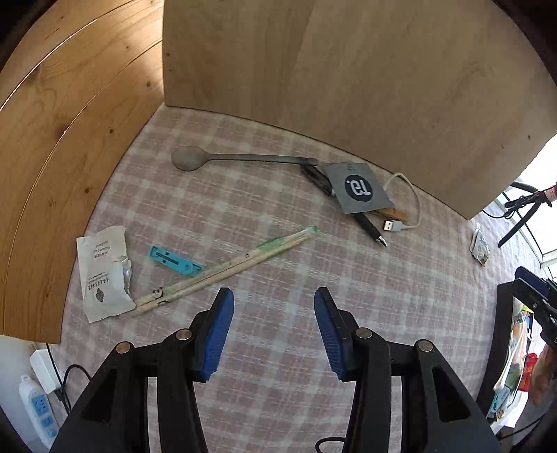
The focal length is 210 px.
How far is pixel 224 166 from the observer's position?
8.97 inches

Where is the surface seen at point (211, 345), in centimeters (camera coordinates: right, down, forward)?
(-2.4, 4.1, 7.0)

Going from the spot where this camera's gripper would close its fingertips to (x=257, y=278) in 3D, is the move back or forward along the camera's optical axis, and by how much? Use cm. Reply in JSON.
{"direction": "forward", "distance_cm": 6.3}

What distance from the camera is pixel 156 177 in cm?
21.4

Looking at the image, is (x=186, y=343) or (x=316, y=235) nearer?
(x=186, y=343)

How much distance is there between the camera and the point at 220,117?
243 millimetres

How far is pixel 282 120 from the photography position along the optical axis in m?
0.219

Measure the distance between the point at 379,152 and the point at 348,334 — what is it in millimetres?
224

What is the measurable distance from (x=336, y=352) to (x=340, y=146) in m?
0.230

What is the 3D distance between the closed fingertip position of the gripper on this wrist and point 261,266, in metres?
0.069

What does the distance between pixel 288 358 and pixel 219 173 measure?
0.670 ft

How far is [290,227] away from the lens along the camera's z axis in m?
0.214

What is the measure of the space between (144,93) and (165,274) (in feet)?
0.855

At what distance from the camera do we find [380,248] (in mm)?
222

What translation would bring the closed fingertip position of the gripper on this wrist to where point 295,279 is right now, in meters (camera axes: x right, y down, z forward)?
(0.018, 0.006, 0.067)

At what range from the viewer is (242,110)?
0.714ft

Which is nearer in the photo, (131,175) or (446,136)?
(446,136)

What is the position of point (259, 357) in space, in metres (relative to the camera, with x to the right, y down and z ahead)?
(-0.015, 0.109, 0.170)

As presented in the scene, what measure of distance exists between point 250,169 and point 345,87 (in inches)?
5.38

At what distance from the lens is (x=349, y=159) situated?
0.250m

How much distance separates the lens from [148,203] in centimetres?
20.5

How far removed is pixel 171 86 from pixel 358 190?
0.849 feet

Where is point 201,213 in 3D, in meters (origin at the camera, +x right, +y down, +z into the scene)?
(-0.077, -0.024, 0.212)

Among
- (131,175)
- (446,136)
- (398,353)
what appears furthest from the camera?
(131,175)

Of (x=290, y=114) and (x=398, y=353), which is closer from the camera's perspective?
(x=398, y=353)

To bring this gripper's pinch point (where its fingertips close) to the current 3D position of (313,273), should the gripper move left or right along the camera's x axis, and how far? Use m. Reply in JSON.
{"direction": "right", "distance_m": 0.037}

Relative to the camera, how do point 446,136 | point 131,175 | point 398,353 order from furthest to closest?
point 131,175, point 446,136, point 398,353
